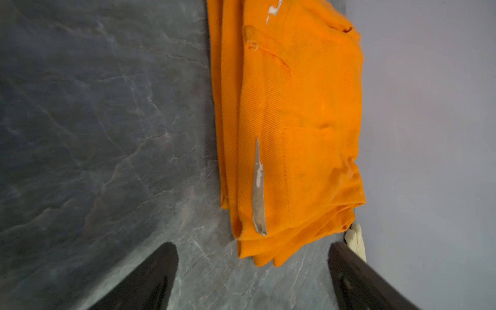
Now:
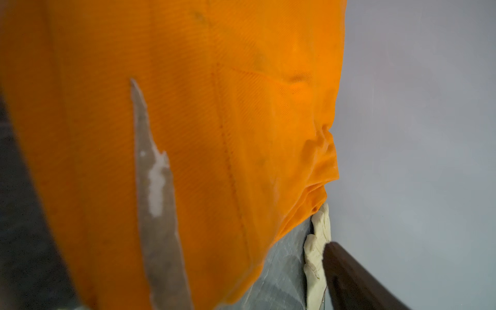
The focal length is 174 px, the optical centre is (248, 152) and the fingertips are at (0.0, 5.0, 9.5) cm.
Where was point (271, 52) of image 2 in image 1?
[308, 114]
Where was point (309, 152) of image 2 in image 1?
[336, 176]
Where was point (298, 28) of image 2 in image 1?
[325, 95]
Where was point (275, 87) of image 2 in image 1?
[311, 133]
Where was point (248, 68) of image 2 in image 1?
[297, 127]
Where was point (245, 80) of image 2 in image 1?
[295, 133]
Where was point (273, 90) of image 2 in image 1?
[310, 135]
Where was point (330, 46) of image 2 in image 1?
[350, 100]
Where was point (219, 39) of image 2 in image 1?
[286, 118]
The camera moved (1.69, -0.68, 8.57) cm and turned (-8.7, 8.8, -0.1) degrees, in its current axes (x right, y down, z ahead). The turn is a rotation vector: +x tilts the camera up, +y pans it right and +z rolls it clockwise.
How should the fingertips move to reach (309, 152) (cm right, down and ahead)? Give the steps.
Match in image 1: (336, 176)
Lens distortion: small
With the camera's turn undone = (336, 176) rotated by (8.7, -8.8, 0.1) degrees = (304, 149)
Shift in x = 304 - 309 = -5 px, too small to triangulate
Estimated depth ~ 16.1 cm
Right of the camera = (x - centre x) * depth / focal length = (309 - 248) * 16.1 / 174 = 5.6 cm
Down from the camera = (y - centre y) * depth / focal length = (152 - 152) * 16.1 / 174 = 0.0 cm
From the fingertips = (right, down, depth) - fingertips = (5.6, 0.0, 16.1) - (0.0, 5.0, 9.5) = (5.6, -5.0, 6.6) cm
Between the fingers? no
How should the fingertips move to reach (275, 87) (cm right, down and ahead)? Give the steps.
Match in image 1: (311, 133)
Lens distortion: small, but non-square pixels can throw off triangulation
Estimated depth ~ 11.2 cm
Right of the camera ~ 1.8 cm
Down from the camera ~ -4.0 cm
From the fingertips = (right, down, depth) - fingertips = (1.8, -4.0, 11.2) - (0.0, 5.0, 9.5) = (1.8, -9.0, 1.7) cm
Between the fingers? no
